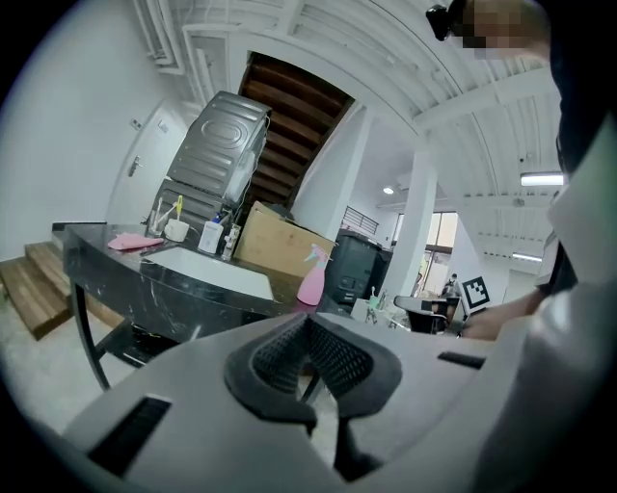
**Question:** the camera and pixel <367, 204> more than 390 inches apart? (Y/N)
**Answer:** N

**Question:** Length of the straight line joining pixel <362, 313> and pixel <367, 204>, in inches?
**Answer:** 184.6 inches

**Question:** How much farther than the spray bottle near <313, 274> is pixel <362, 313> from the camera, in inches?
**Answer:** 17.0 inches

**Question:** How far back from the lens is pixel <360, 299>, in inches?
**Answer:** 39.7 inches

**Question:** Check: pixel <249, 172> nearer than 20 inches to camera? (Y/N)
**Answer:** N

